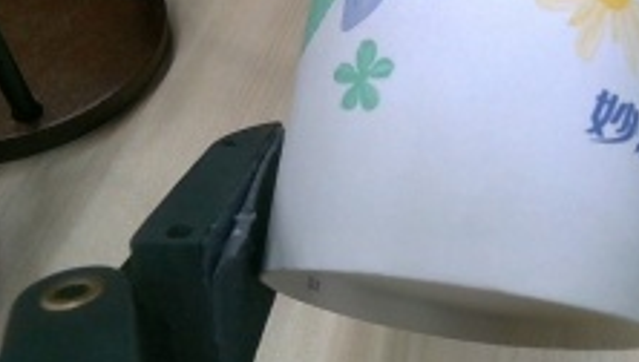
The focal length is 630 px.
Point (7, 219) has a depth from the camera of 19.3 cm.
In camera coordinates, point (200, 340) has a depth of 7.4 cm.
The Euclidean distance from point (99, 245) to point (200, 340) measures 12.5 cm.
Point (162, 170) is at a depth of 20.5 cm.
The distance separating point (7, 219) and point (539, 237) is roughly 16.6 cm.
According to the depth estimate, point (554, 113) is 7.6 cm from the camera.
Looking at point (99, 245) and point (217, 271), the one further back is point (99, 245).
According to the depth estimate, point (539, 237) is 7.1 cm from the camera.
